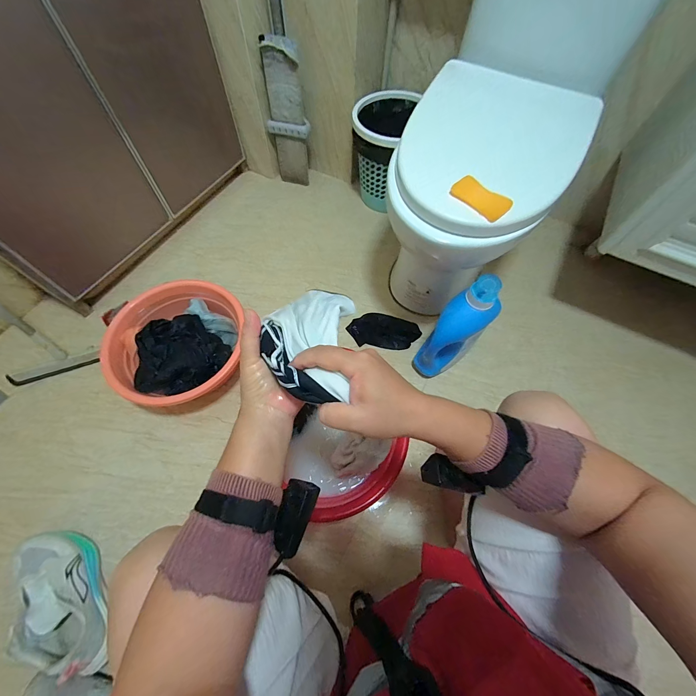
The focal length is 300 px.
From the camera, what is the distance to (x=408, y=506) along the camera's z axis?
0.699m

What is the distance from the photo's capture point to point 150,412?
2.577ft

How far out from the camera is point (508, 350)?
0.884 metres

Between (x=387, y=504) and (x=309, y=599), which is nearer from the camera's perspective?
(x=309, y=599)

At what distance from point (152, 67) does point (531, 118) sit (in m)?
1.192

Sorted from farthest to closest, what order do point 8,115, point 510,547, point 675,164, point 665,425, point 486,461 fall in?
point 665,425
point 8,115
point 675,164
point 510,547
point 486,461

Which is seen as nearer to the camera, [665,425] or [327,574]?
[327,574]

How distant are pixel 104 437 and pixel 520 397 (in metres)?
0.929

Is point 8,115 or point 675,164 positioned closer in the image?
point 675,164

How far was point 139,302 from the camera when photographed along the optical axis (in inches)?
30.16

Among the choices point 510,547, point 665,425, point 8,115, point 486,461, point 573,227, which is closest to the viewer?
point 486,461

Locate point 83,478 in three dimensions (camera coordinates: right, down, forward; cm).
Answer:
(-62.8, 30.9, 72.2)

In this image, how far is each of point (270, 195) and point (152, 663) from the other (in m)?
1.222

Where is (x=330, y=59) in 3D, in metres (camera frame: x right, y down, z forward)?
(-0.050, -0.803, 0.850)

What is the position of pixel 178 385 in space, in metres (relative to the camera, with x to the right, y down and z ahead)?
(-0.400, 0.089, 0.717)

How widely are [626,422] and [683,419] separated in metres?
0.138

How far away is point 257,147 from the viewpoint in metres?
1.069

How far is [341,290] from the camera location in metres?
0.979

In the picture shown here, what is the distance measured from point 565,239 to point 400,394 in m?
1.119

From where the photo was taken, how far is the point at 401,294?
0.909 m

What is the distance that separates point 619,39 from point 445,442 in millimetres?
866

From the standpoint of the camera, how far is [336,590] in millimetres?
630

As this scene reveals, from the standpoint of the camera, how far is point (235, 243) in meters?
1.029
